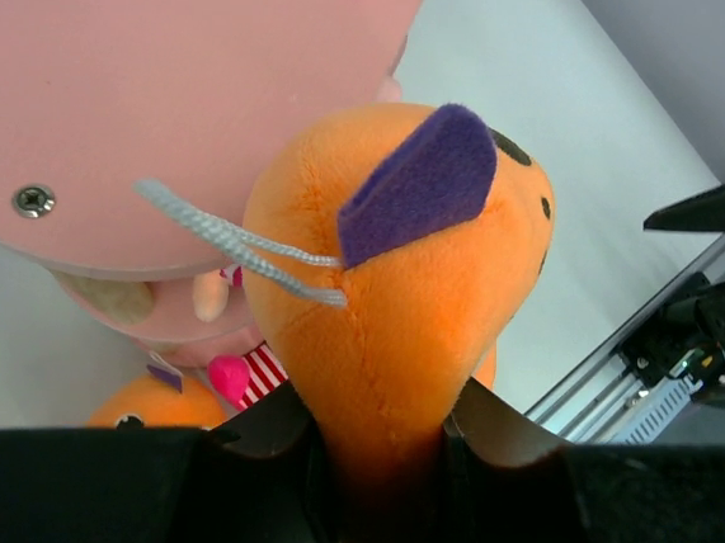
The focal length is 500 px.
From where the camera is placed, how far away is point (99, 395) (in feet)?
1.576

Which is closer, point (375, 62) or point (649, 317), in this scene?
point (375, 62)

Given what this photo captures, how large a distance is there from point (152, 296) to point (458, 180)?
0.298 meters

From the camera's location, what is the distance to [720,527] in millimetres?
29

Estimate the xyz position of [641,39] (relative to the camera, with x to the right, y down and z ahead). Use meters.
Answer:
(0.453, -0.376, 0.785)

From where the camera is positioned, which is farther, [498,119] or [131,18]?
[498,119]

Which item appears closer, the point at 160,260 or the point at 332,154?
the point at 332,154

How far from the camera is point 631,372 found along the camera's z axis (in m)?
0.627

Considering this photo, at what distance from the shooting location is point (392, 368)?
80mm

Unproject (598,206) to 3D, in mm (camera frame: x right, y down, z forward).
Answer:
(335, -93, 691)

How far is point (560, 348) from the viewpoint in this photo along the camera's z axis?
612 mm

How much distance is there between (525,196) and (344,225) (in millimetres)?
44

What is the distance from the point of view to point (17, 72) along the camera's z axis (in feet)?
0.615

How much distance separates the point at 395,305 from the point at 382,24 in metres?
0.197

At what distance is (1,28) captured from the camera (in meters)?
0.191

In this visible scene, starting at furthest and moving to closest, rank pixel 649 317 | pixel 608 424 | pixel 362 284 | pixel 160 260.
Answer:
pixel 649 317, pixel 608 424, pixel 160 260, pixel 362 284

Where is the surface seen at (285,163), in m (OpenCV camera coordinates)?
(-0.014, -0.020, 0.092)

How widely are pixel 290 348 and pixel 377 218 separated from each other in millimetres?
27

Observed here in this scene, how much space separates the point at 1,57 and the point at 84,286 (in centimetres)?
10.1

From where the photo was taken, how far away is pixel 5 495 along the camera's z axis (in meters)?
0.034

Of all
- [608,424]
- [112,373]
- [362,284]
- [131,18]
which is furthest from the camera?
[608,424]

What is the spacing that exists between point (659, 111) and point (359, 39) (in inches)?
29.29

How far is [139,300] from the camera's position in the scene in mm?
295
